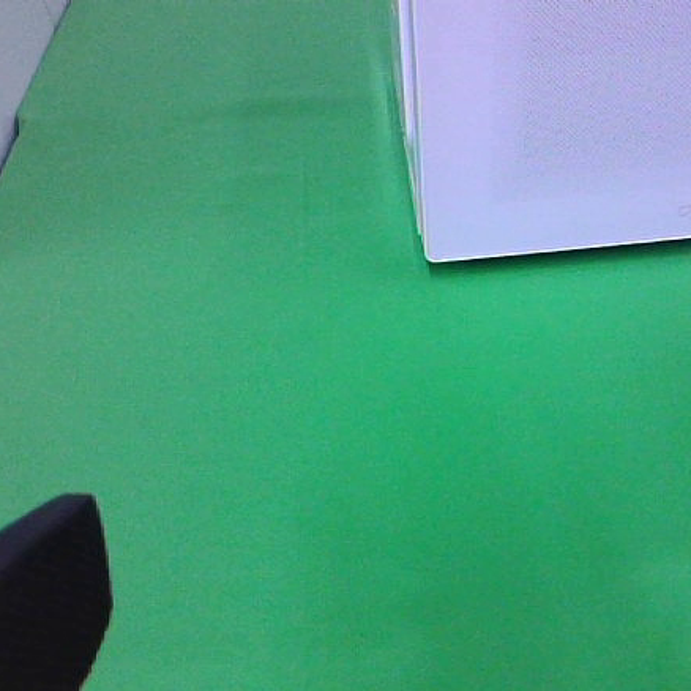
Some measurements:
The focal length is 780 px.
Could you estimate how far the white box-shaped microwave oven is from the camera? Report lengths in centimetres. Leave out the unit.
49.7
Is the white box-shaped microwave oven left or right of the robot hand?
right
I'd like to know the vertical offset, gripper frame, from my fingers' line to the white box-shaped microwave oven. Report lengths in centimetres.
up: 2.6
